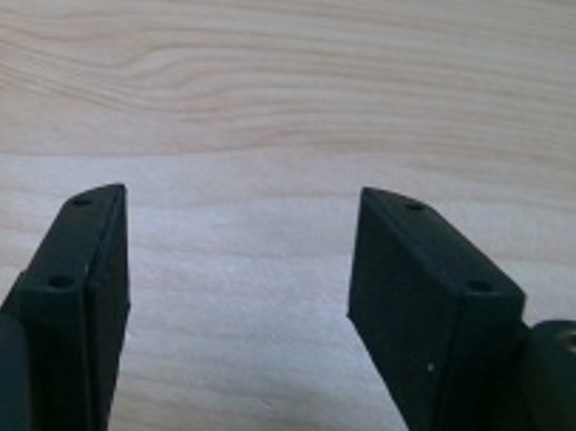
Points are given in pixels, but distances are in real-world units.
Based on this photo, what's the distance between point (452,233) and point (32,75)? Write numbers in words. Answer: Five inches
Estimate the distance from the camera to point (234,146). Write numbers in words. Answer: Seven inches
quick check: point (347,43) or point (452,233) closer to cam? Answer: Point (452,233)
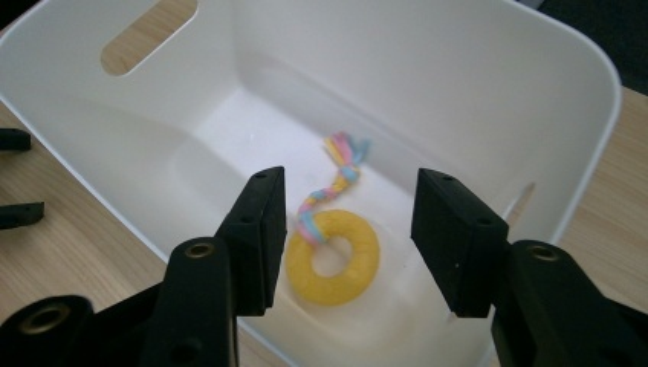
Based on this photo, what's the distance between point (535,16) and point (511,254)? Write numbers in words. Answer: Five inches
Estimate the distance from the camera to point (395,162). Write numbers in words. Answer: Eleven inches
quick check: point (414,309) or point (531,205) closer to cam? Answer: Point (531,205)
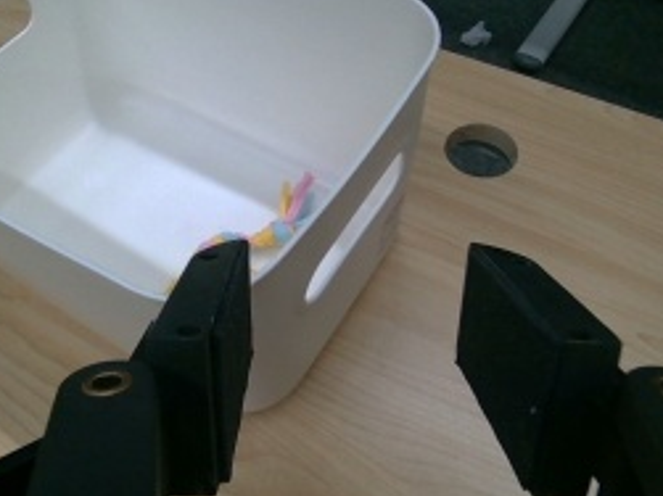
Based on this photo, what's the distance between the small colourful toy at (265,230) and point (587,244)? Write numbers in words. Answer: Eight inches
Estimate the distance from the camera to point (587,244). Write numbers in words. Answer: Fourteen inches
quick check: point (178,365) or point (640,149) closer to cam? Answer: Point (178,365)
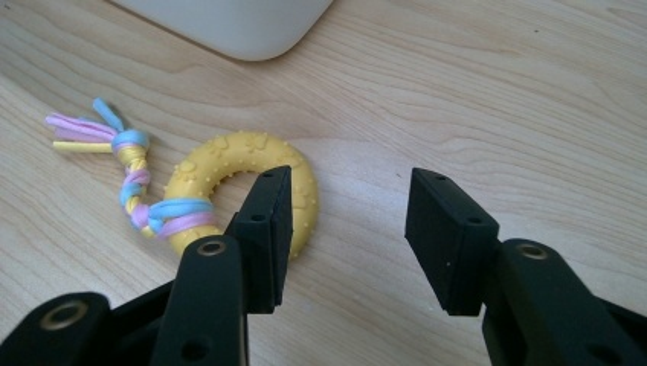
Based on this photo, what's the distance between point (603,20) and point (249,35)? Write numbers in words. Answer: Nine inches
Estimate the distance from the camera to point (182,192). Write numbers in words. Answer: Six inches
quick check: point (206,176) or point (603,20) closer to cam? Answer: Point (206,176)
